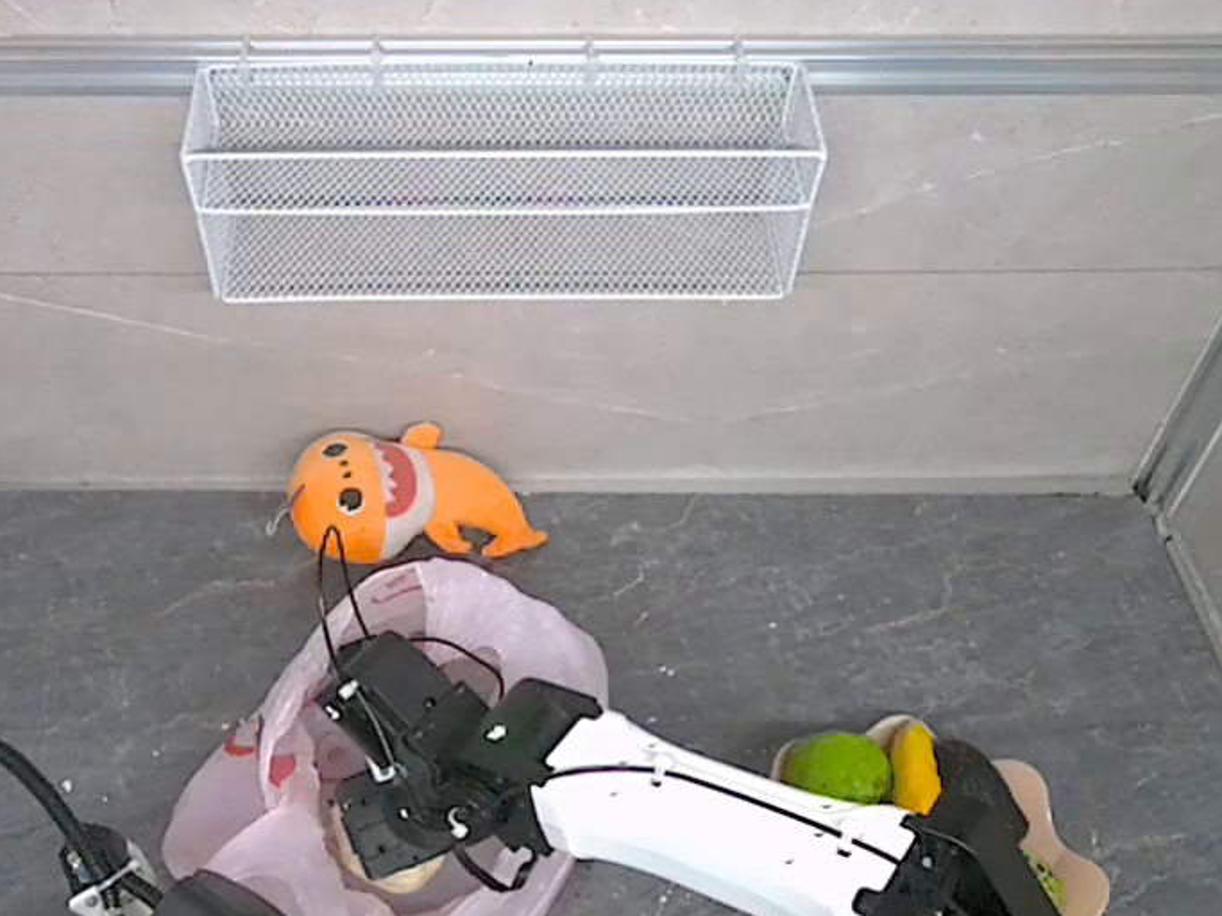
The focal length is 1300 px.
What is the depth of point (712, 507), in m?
1.226
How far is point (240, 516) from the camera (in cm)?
121.1
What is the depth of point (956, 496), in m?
1.233
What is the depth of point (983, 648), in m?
1.119
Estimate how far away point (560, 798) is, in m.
0.633
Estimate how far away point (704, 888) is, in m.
0.614
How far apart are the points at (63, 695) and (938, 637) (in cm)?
74.6
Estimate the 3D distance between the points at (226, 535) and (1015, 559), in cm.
72.3
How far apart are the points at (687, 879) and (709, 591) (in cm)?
57.2
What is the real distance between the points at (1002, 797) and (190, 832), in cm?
58.0
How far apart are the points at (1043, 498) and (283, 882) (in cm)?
83.2
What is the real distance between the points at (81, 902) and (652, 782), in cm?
31.6
